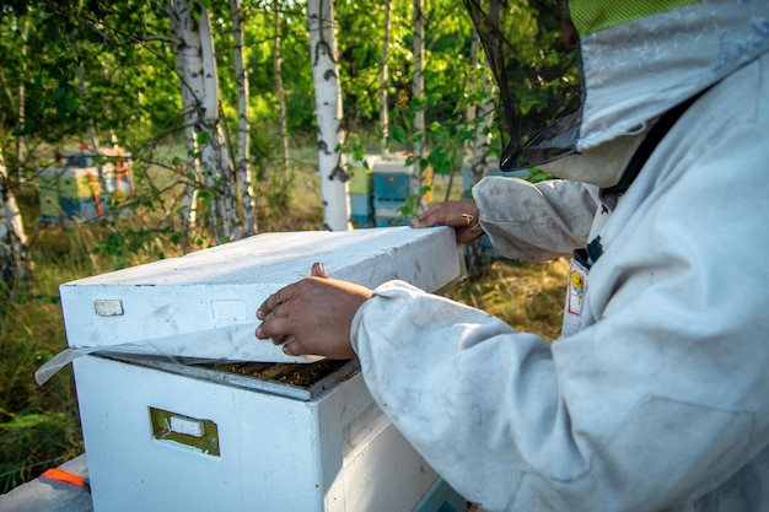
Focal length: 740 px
the hive lid at (x=240, y=286) z distance from camera (cm) ... 91
the hive lid at (x=240, y=286) end-to-end length (cm) ... 52
